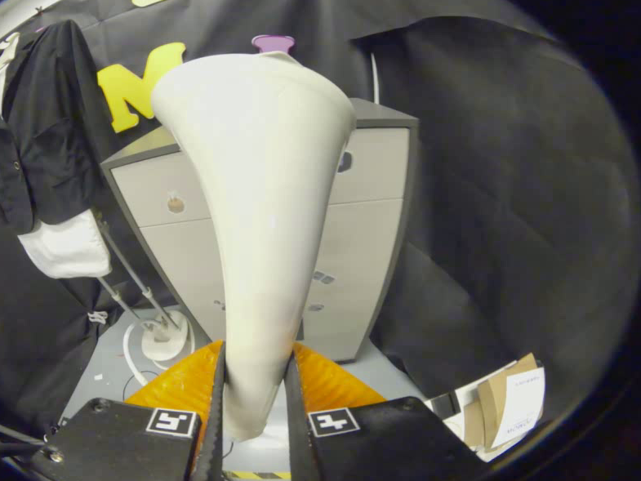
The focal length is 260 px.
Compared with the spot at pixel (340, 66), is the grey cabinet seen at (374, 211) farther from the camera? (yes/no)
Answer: no
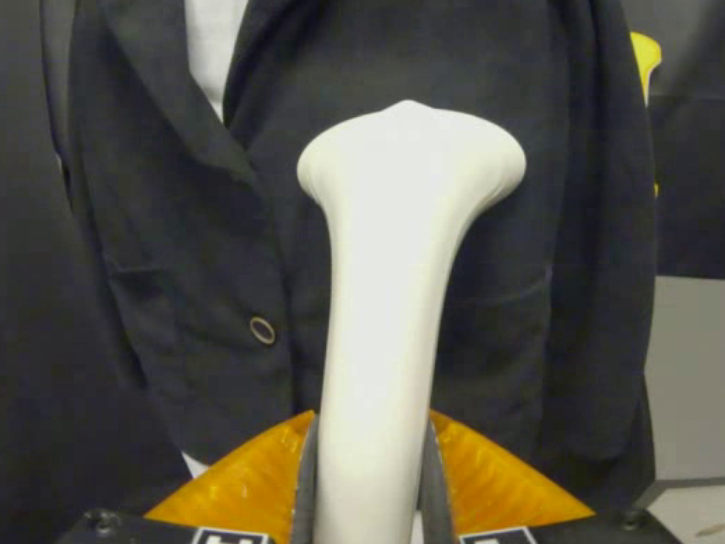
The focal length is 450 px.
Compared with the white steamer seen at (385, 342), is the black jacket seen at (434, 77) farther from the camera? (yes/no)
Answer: yes
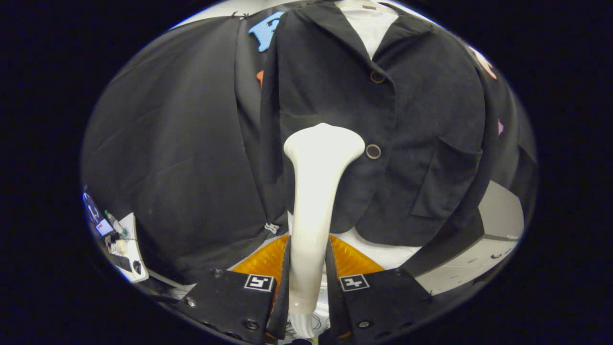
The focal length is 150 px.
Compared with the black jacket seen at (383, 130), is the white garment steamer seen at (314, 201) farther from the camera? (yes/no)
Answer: no
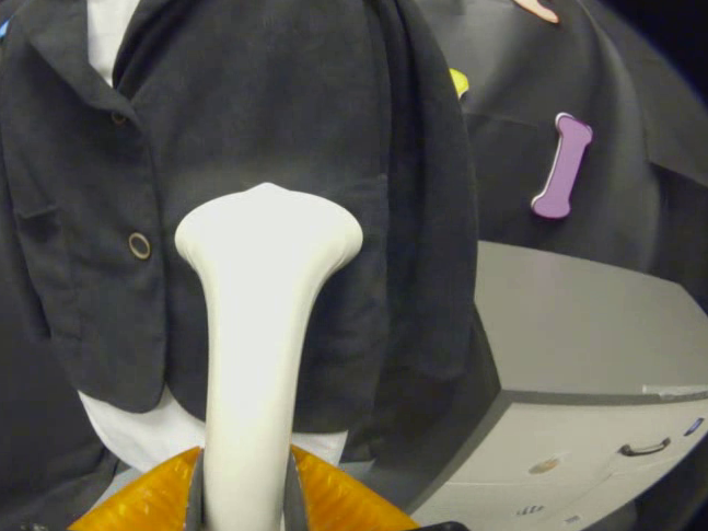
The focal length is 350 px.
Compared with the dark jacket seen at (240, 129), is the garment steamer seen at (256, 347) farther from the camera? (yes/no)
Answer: no
